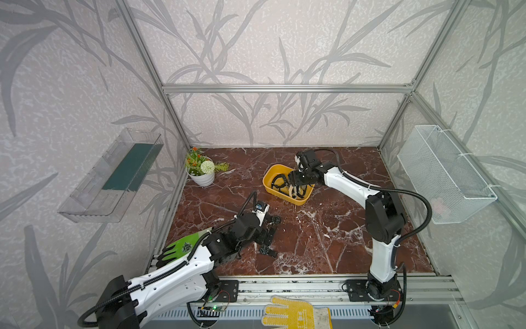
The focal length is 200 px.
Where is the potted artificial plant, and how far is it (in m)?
(200, 169), 0.941 m
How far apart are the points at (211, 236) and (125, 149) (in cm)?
50.2
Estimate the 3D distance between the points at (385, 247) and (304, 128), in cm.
77.7
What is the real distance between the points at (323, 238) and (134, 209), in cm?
79.3
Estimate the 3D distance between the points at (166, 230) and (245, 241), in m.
0.529
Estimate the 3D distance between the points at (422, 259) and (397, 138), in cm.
62.1
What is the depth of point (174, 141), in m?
1.123
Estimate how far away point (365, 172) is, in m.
1.113
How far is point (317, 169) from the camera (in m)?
0.692
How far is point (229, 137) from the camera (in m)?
1.222
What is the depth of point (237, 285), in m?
0.757
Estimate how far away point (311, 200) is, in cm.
99.9
